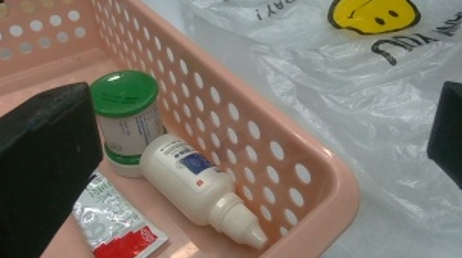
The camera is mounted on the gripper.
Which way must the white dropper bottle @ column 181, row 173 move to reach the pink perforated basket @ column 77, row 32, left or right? Left
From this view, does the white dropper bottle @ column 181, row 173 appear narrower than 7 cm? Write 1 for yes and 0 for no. 1
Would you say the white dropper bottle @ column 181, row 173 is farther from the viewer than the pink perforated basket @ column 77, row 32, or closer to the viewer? Closer
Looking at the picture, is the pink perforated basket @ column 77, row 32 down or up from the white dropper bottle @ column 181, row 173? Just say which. Up
